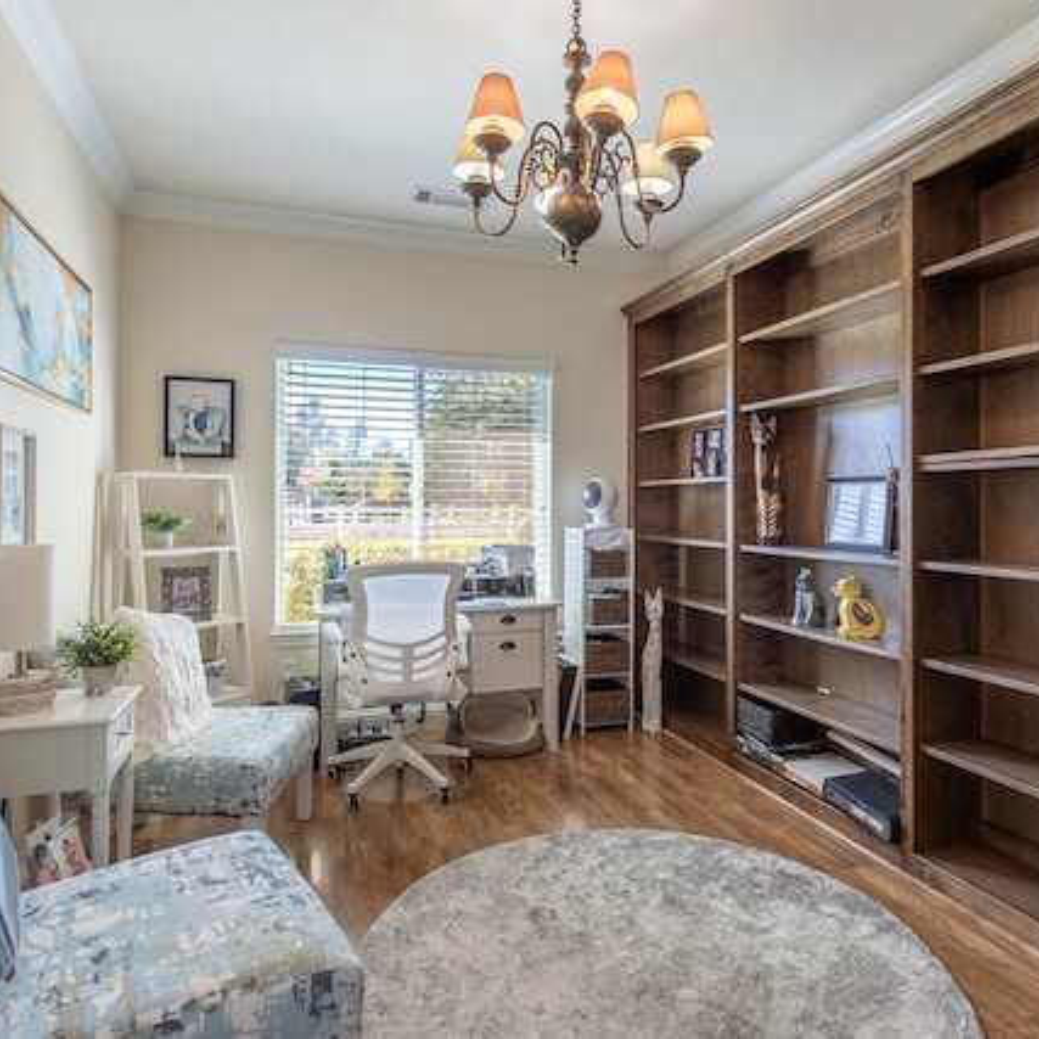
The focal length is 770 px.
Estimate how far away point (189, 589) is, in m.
3.71
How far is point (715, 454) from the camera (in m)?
3.91
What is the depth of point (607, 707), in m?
4.19
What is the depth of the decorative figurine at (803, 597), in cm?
331.8
